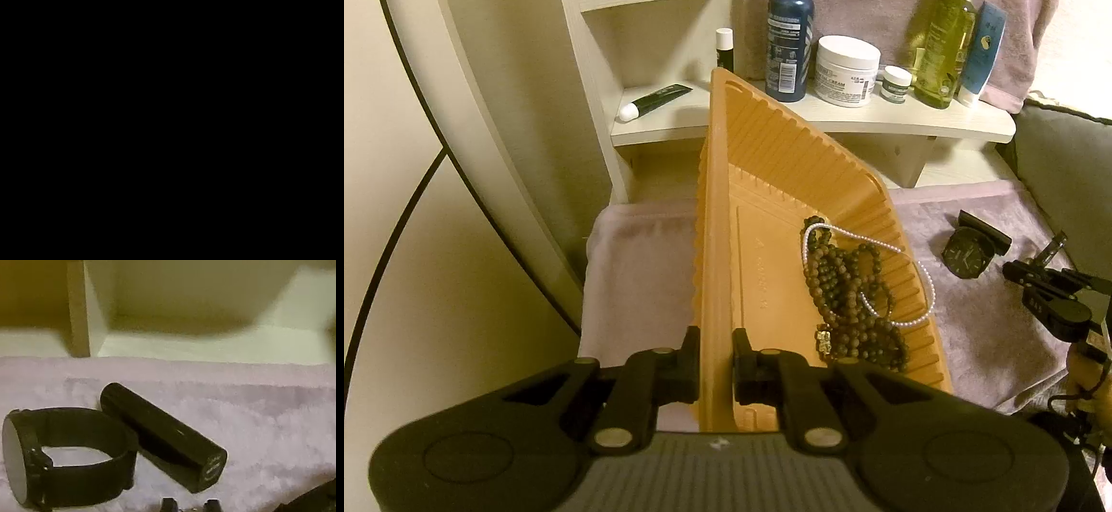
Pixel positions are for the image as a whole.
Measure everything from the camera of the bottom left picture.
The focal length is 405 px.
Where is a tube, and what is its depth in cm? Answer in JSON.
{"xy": [163, 439], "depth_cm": 19.0}
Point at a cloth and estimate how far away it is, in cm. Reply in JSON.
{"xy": [244, 397], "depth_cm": 25.1}
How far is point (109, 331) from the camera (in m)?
0.326
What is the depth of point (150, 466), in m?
0.201
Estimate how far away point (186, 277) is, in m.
0.332
